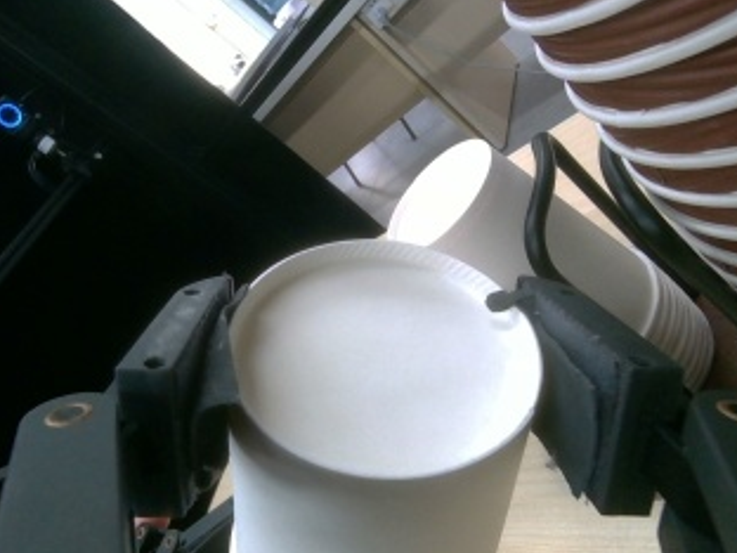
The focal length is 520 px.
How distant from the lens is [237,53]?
3.584m

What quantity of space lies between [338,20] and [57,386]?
1.229 metres

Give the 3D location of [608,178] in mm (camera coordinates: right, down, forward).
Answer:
(69, -29, 155)

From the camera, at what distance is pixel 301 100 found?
178.9cm

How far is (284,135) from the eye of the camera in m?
1.929

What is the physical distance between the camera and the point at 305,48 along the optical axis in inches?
42.97

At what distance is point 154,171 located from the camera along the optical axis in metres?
1.363

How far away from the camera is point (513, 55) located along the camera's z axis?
2.001 metres

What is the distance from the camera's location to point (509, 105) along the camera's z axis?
6.185ft

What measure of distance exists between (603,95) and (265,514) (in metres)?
0.110

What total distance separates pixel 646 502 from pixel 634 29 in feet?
0.263

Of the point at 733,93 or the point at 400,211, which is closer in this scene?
the point at 733,93

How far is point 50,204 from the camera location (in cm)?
121.4

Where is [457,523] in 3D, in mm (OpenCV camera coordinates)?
(13, 37, 78)

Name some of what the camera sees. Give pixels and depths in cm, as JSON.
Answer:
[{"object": "cup", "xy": [383, 407], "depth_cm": 8.1}]

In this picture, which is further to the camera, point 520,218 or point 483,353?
point 520,218

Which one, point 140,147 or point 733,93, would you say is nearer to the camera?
point 733,93

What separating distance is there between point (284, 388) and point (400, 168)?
7.697 feet
